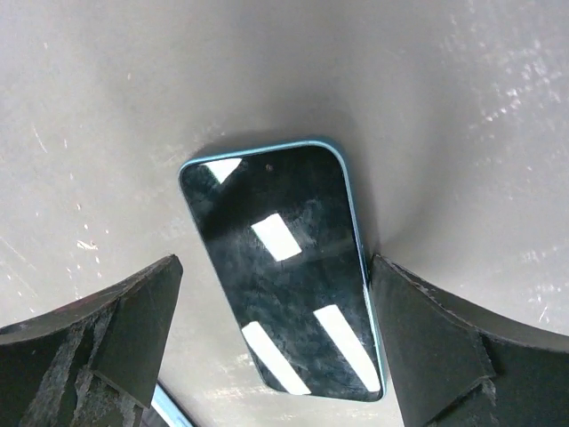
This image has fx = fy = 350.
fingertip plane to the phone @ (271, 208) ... 1.1 cm
